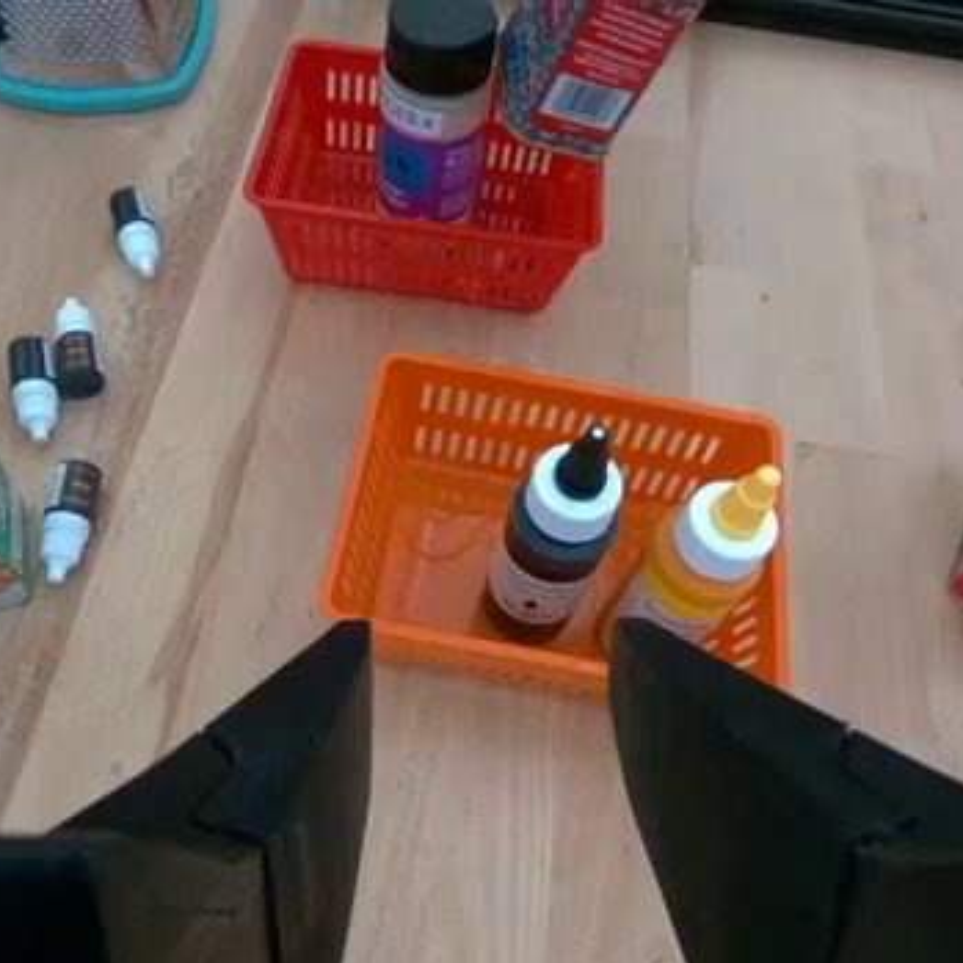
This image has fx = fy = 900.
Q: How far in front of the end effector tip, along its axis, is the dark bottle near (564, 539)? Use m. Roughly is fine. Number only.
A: 0.15
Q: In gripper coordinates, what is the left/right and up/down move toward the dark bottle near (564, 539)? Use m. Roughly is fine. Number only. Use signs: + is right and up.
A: [0.04, -0.05]
